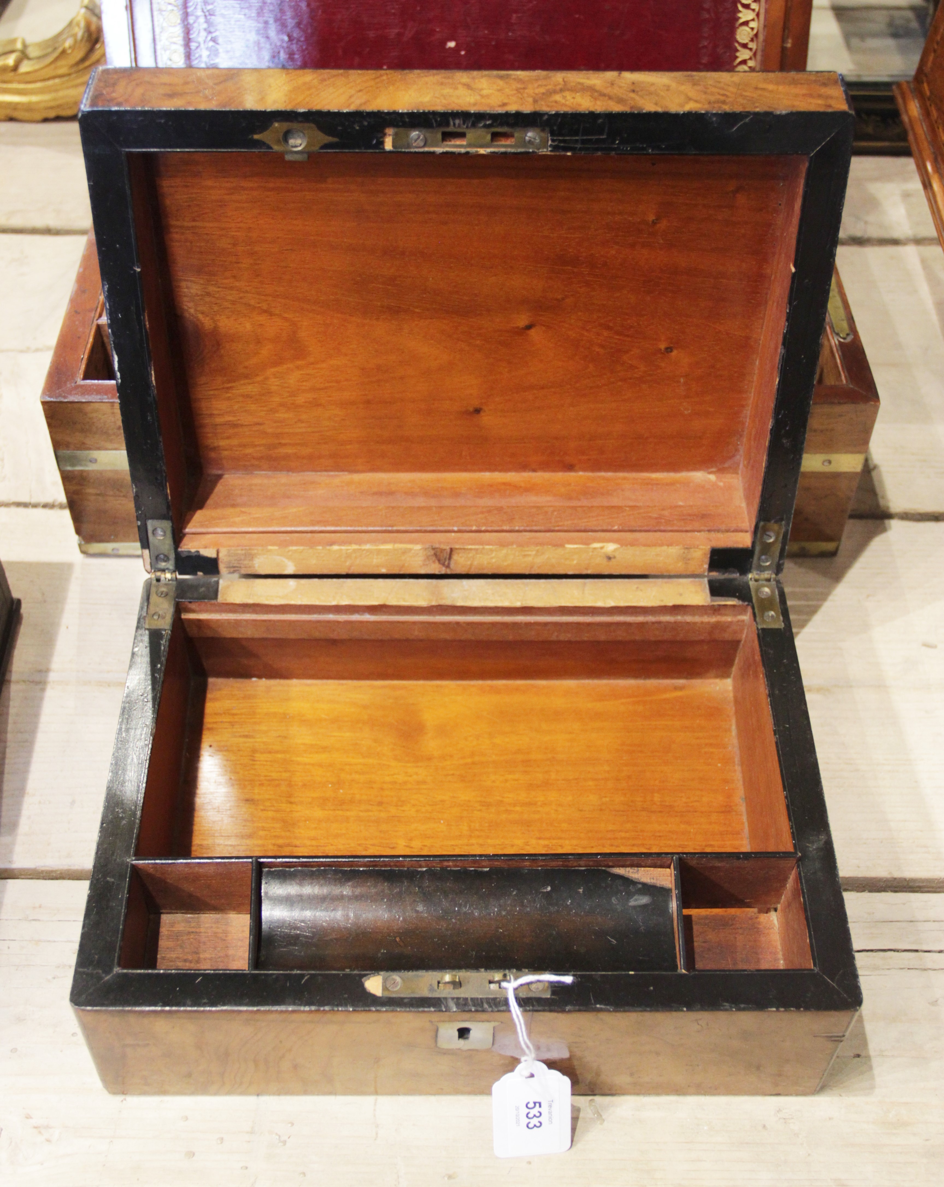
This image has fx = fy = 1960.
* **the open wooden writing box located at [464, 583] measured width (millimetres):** 259
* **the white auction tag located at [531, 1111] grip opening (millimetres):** 30
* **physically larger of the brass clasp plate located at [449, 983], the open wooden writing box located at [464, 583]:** open wooden writing box
